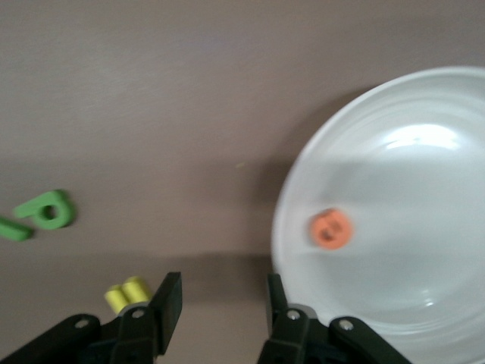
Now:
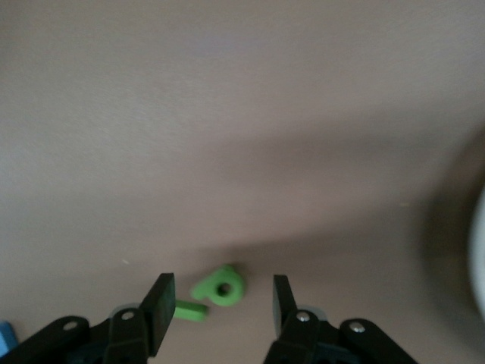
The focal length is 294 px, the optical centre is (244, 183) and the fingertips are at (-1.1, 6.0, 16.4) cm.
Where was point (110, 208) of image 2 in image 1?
out of view
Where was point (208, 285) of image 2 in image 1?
[34, 206]
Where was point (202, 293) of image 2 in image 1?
[26, 213]
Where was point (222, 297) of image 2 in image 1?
[46, 221]
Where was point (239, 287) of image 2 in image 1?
[65, 214]
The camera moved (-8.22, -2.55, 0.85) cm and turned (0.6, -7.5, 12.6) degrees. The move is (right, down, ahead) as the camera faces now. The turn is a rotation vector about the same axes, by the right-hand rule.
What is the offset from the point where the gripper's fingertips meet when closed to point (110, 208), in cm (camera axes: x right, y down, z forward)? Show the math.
Same point in image 1: out of view, so can't triangulate
Estimated depth ≈ 20.1 cm
Right of the camera = (x - centre x) × depth / focal length = (110 - 244) × 20.1 / 294 = -9.2 cm
Down from the camera = (y - centre y) × depth / focal length = (208 - 183) × 20.1 / 294 = 1.7 cm
From the fingertips = (right, down, depth) - fingertips = (-9.2, 1.7, 20.1) - (-1.1, 6.0, 16.4) = (-8.1, -4.3, 3.7) cm
Is that point where the fingertips would close? no
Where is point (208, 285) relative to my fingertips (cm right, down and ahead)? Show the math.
Same point in image 1: (34, 206)
Lens distortion: small
Corrected for the turn = (34, 206) rotated by (-0.6, 7.5, -12.6) degrees = (96, 245)
Disparity in x = 96 - 208 = -112 px
Pixels from centre = 96 - 244 = -148 px
Depth = (focal length × move right - pixels from centre × move ahead) / disparity = (294 × (-8.22) - (-148) × 0.85) / (-112) = (-2416.68 - (-125.8)) / (-112) = -2290.88 / (-112) = 20.5 cm
Right of the camera = (x - centre x) × depth / focal length = (208 - 244) × 20.5 / 294 = -2.5 cm
Down from the camera = (y - centre y) × depth / focal length = (285 - 183) × 20.5 / 294 = 7.1 cm
From the fingertips = (right, down, depth) - fingertips = (-2.5, 7.1, 20.5) - (-1.1, 6.0, 16.4) = (-1.4, 1.1, 4.1) cm
Is that point where the fingertips would close? no
